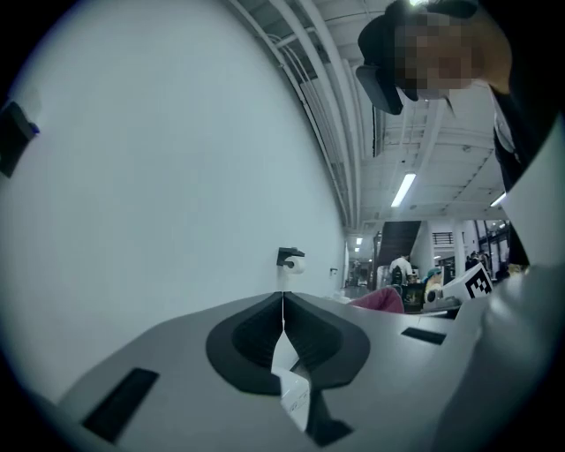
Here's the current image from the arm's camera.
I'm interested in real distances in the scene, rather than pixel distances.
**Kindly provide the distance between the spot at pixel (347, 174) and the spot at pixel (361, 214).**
223.7cm

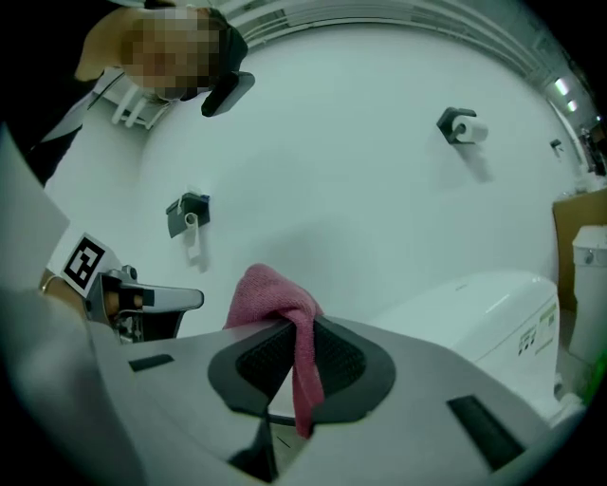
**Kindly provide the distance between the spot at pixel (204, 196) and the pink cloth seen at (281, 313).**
61.3cm

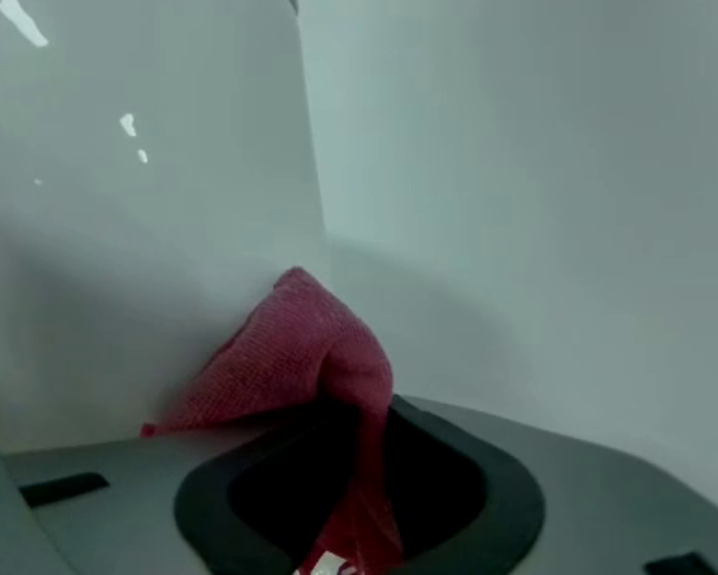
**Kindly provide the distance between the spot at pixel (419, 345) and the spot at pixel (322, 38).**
36.1cm

